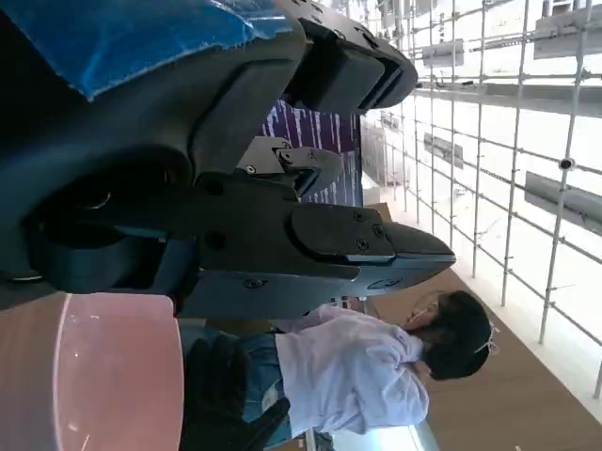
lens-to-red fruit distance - Red fruit not found
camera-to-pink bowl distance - 351 millimetres
